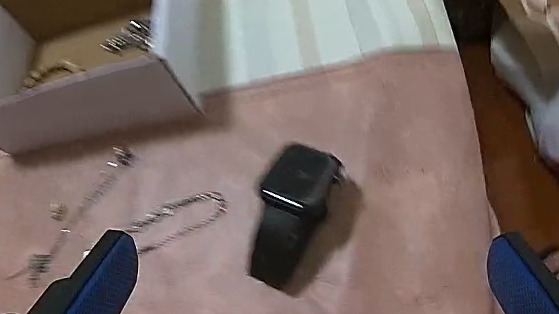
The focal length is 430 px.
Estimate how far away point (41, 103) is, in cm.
23.3
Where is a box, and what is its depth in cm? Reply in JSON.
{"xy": [59, 16], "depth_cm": 32.1}
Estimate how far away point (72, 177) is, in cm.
27.1
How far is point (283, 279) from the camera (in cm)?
21.4
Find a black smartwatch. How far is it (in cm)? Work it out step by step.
Position in the image: (297, 185)
Endpoints: (263, 202), (316, 227)
Size in the image = sqrt((316 - 263)^2 + (227 - 202)^2) = 59 px
True size ≈ 2.9 cm
Depth = focal length * true size / size in the image = 430 * 2.9 / 59 = 21.1 cm
